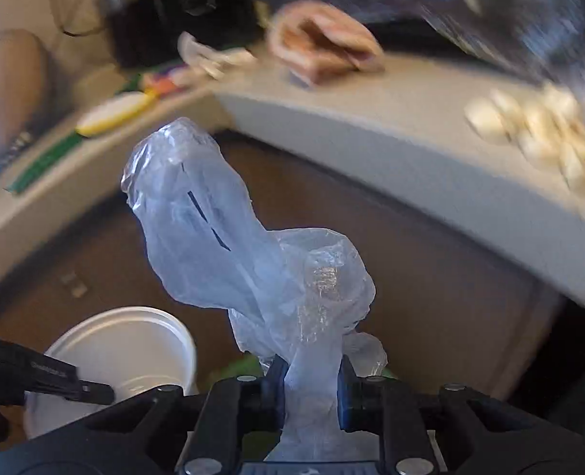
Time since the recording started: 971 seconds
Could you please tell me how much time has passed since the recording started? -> 971 seconds have passed since the recording started.
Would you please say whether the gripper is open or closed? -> Closed on the plastic
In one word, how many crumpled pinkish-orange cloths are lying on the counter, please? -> One
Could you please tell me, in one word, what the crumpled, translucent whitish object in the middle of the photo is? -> Bag
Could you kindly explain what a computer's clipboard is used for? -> A clipboard temporarily holds copied or cut data so that it can be pasted elsewhere.
What's the camera depth reading for the spot located at 325,43 in inches? -> ~13.0 inches
